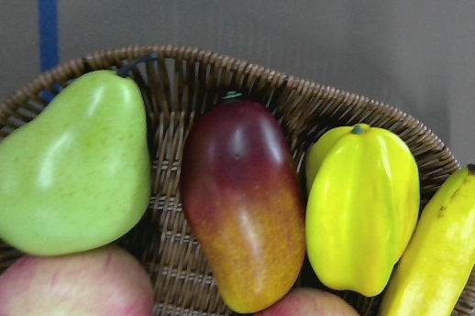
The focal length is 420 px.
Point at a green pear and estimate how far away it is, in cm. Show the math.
Pixel: (76, 168)
Opposite edges: (75, 80), (75, 251)
Apparent span = 251 - 80 = 171 px
Physical span ≈ 8.0 cm
Distance = focal length * physical span / apparent span = 420 * 8.0 / 171 = 19.6 cm
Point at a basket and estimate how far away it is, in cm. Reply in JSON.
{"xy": [186, 80], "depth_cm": 22.7}
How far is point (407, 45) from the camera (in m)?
0.287
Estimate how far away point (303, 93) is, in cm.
22.9
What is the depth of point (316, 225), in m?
0.211
